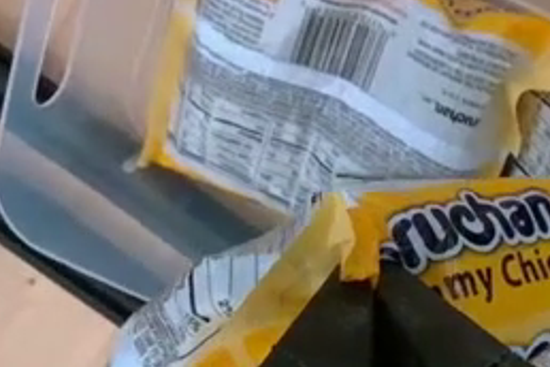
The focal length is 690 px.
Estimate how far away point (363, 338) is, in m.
0.075
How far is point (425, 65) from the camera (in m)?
0.213
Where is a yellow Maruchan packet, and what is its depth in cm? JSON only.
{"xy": [337, 62], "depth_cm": 22.9}
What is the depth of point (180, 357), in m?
0.120
